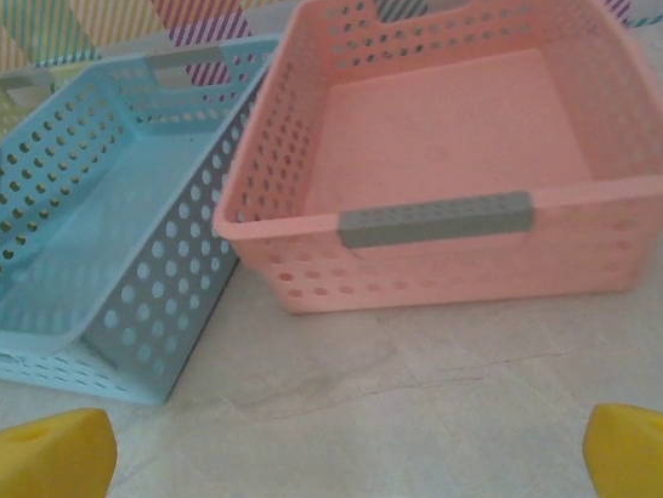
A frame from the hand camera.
### Determine whether pixel (80, 125) is positioned farther from the camera than the pink basket seen at (443, 220). Answer yes or no.
Yes

### nearer the camera? pixel (625, 295) or pixel (578, 130)
Tell me briefly.
Pixel (625, 295), by the look of it.

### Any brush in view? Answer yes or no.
No

### what depth is pixel (564, 220) at
[millimetres] Tell me briefly.
It's about 190 millimeters away.

